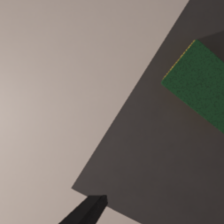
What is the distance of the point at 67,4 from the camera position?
16.36 inches

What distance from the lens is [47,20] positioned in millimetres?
427

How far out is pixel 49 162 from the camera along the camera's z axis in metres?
0.47

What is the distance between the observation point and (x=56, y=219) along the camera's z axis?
0.49 metres
